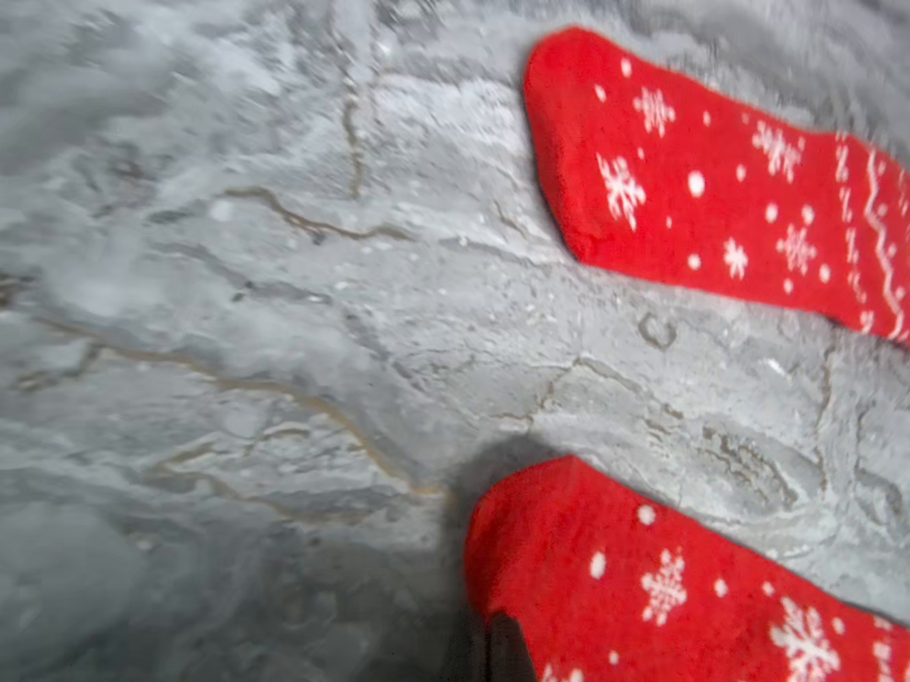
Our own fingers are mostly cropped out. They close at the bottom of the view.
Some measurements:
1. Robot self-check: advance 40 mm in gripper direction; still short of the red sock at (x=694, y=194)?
Yes
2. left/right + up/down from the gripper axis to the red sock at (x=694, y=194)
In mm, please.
Go 70 mm right and 73 mm up.
